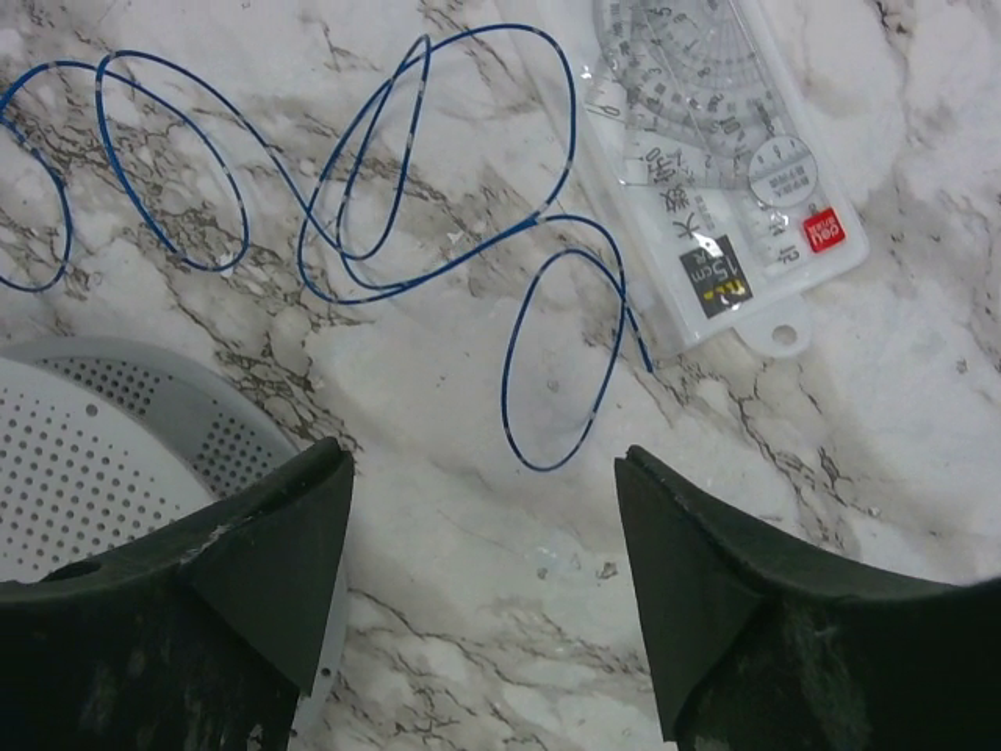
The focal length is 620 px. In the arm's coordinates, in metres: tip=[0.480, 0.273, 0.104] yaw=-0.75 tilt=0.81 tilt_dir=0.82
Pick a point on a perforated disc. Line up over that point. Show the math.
Perforated disc: at (193, 410)
Where the gripper would land: (493, 418)
Offset right in the picture ≈ -0.114 m
Offset up in the picture ≈ 0.005 m
Picture right, in the arm's axes = (cos(yaw), sin(yaw)) = (cos(-0.75), sin(-0.75)) = (0.732, -0.682)
Picture up, in the arm's axes = (-sin(yaw), cos(yaw)) = (0.682, 0.732)
Move = offset right · picture right + offset up · picture up = -0.114 · (0.732, -0.682) + 0.005 · (0.682, 0.732) = (-0.080, 0.081) m
New position = tip + move = (0.480, 0.273) + (-0.080, 0.081) = (0.400, 0.354) m
Distance to move = √((-0.080)² + 0.081²) = 0.114 m
Lined up before moving (within 0.02 m)? 0.114 ≥ 0.02, so no
